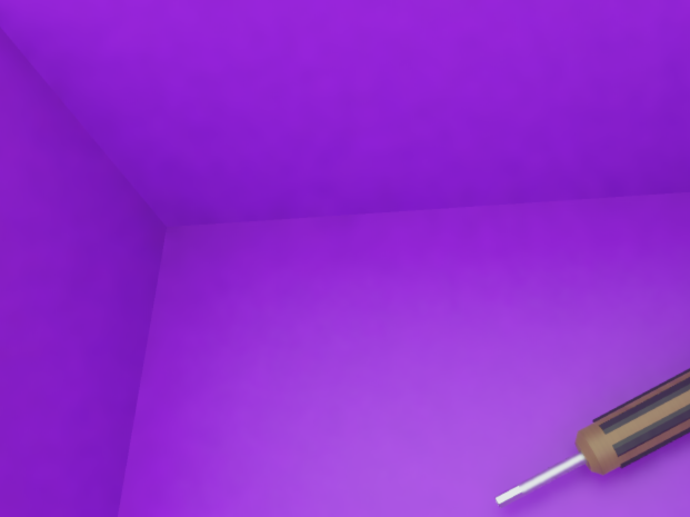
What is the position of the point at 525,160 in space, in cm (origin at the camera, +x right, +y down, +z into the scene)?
(7.4, -4.0, 39.2)

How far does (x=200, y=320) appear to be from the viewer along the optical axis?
0.43 meters

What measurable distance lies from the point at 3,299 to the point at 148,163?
0.344 feet

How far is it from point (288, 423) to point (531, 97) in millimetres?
166

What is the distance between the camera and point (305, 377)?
41.0 cm

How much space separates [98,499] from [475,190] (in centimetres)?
20.4

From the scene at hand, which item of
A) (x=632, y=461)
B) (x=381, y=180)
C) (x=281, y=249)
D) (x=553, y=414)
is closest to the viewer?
(x=632, y=461)

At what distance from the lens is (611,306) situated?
39.1 cm

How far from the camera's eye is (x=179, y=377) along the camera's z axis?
16.72 inches

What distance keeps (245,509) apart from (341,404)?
58mm

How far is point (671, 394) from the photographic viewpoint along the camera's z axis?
13.76 inches

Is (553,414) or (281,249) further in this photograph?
(281,249)

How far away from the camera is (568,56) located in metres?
0.33

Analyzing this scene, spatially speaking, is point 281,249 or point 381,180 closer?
point 381,180

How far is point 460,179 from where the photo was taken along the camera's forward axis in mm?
409

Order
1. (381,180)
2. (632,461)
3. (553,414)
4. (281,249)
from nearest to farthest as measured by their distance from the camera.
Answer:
(632,461), (553,414), (381,180), (281,249)

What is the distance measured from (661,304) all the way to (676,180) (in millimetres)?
53

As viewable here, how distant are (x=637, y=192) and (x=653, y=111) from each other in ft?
0.19

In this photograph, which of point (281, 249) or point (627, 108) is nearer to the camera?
point (627, 108)

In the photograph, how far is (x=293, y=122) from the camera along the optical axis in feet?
1.24

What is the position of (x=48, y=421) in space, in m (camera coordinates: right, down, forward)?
(-0.110, 0.061, 0.354)

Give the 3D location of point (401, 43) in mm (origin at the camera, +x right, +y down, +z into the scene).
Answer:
(20, -75, 332)

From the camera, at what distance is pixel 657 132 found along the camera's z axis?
36.9cm
